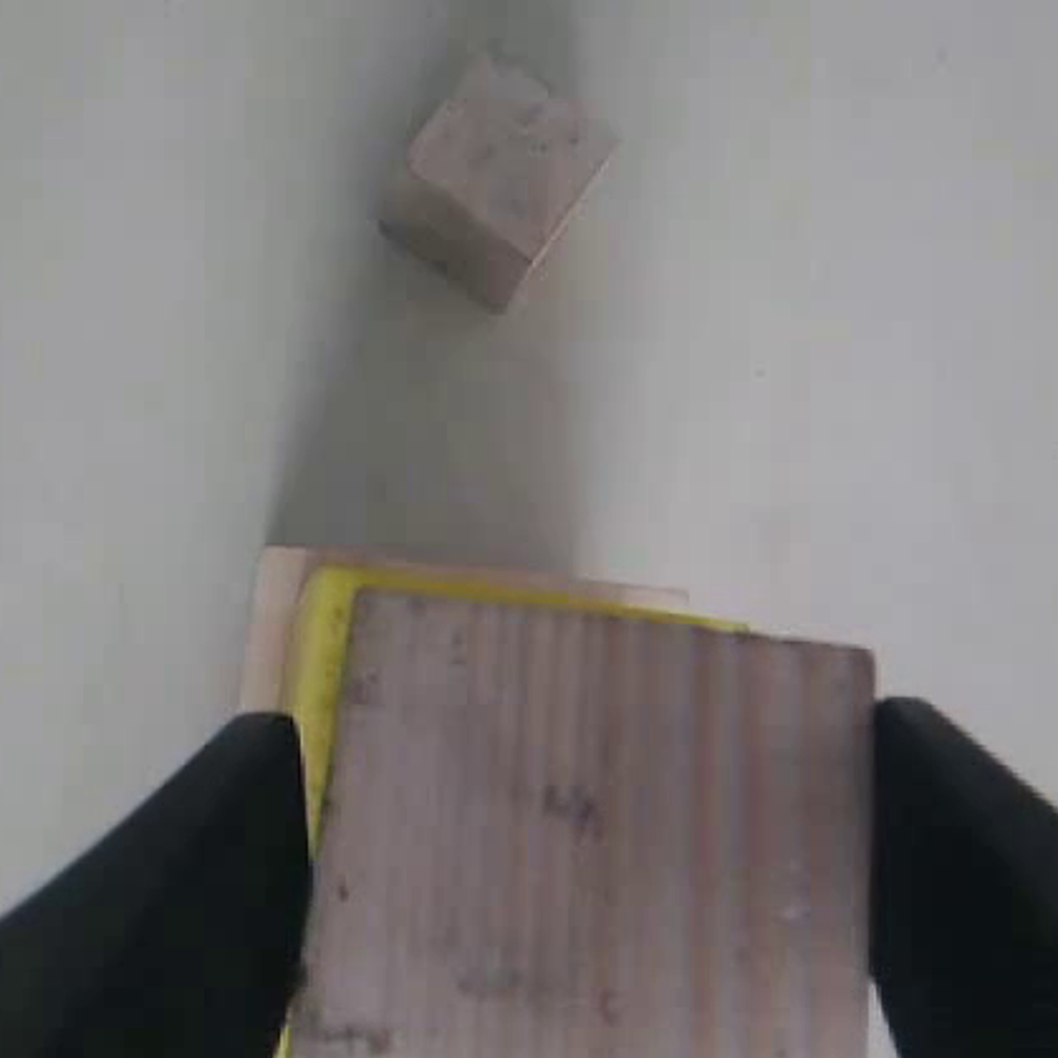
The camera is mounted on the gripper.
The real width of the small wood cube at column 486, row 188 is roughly 39 mm.
